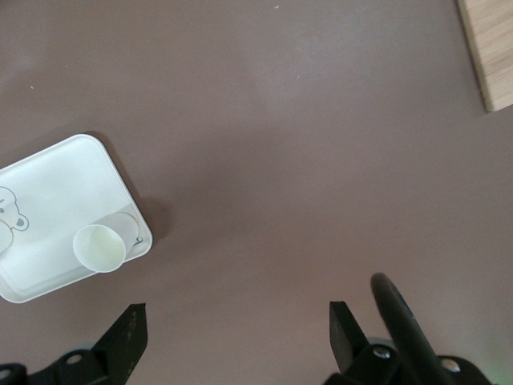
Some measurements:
1. Is 30 inches more than the distance from the fingertips to the cup seen at (102, 244)? Yes or no?
Yes
